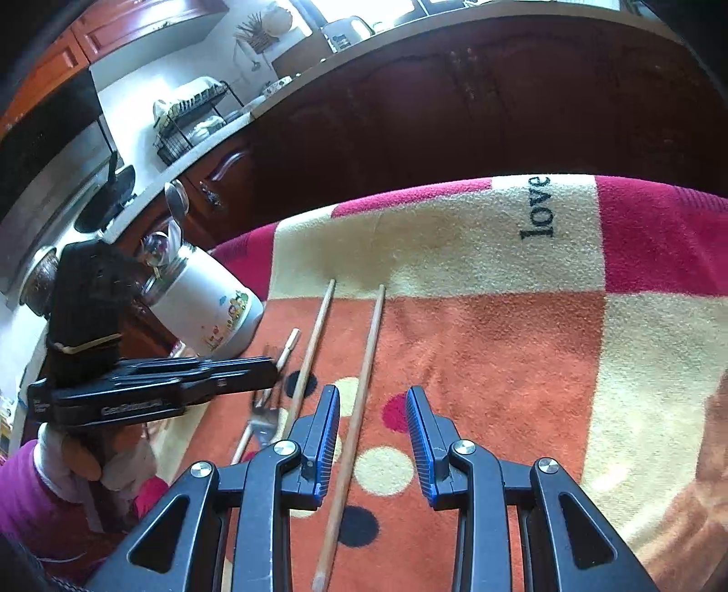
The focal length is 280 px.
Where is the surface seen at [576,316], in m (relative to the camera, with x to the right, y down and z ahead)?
(0.134, -0.005, 0.142)

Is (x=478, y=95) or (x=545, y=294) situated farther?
(x=478, y=95)

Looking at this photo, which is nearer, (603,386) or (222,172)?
(603,386)

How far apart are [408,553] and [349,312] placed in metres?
0.197

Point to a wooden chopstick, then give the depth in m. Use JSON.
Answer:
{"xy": [360, 401], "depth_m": 0.192}

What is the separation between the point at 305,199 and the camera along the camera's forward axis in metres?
1.166

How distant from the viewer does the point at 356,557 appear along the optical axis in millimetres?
125

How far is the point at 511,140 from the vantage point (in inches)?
24.09

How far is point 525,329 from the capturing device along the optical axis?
6.31 inches

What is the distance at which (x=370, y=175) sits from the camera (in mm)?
948

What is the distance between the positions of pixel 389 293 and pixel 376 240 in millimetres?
51

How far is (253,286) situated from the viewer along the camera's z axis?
35.6 cm

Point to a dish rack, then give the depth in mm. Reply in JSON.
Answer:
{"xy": [191, 119], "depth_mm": 957}

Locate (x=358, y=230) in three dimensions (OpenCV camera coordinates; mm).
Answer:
(-8, -88, 255)

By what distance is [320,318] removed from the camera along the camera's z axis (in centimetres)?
25.5

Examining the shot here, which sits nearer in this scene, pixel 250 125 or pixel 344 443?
pixel 344 443

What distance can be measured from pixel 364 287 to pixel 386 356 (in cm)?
7.7

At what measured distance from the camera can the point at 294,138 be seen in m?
0.889

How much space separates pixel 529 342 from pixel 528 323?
0.044 ft

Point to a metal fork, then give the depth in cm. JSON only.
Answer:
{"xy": [264, 412], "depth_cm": 22.8}
